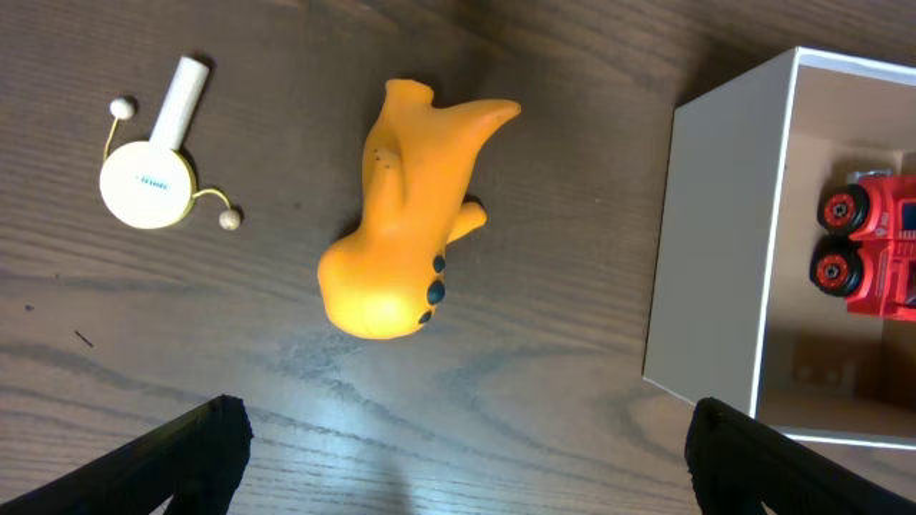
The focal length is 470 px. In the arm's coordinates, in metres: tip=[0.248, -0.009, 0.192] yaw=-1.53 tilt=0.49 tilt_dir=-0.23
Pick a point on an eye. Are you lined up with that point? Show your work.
Eye: pixel (437, 288)
Spot straight below the gripper: (418, 326)
Gap right in the image ≈ 0.009 m
Gap up in the image ≈ 0.020 m
Image right, in the arm's axes = (cos(yaw), sin(yaw)) = (cos(-1.53), sin(-1.53)) = (0.041, -0.999)
Image up, in the arm's axes = (-sin(yaw), cos(yaw)) = (0.999, 0.041)
Move = gap right × image right + gap up × image up = 0.009 × (0.041, -0.999) + 0.020 × (0.999, 0.041) = (0.020, -0.008) m
New position = tip + move = (0.248, -0.009) + (0.020, -0.008) = (0.268, -0.017) m
Length of the move = √(0.020² + (-0.008)²) = 0.022 m
Lined up (within 0.02 m)? 0.022 ≥ 0.02, so no
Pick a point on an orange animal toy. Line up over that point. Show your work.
Orange animal toy: pixel (382, 265)
Spot straight below the gripper: (418, 326)
Gap right in the image ≈ -0.019 m
Gap up in the image ≈ 0.032 m
Image right, in the arm's axes = (cos(yaw), sin(yaw)) = (cos(-1.53), sin(-1.53)) = (0.041, -0.999)
Image up, in the arm's axes = (-sin(yaw), cos(yaw)) = (0.999, 0.041)
Move = gap right × image right + gap up × image up = -0.019 × (0.041, -0.999) + 0.032 × (0.999, 0.041) = (0.031, 0.020) m
New position = tip + move = (0.248, -0.009) + (0.031, 0.020) = (0.279, 0.011) m
Length of the move = √(0.031² + 0.020²) = 0.037 m
Lined up before the move (within 0.02 m)? 0.037 ≥ 0.02, so no
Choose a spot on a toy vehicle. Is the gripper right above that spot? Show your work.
Toy vehicle: pixel (863, 263)
Spot straight below the gripper: (418, 326)
Gap right in the image ≈ 0.287 m
Gap up in the image ≈ 0.035 m
Image right, in the arm's axes = (cos(yaw), sin(yaw)) = (cos(-1.53), sin(-1.53)) = (0.041, -0.999)
Image up, in the arm's axes = (-sin(yaw), cos(yaw)) = (0.999, 0.041)
Move = gap right × image right + gap up × image up = 0.287 × (0.041, -0.999) + 0.035 × (0.999, 0.041) = (0.047, -0.285) m
New position = tip + move = (0.248, -0.009) + (0.047, -0.285) = (0.295, -0.294) m
Length of the move = √(0.047² + (-0.285)²) = 0.289 m
Lined up (within 0.02 m)? 0.289 ≥ 0.02, so no
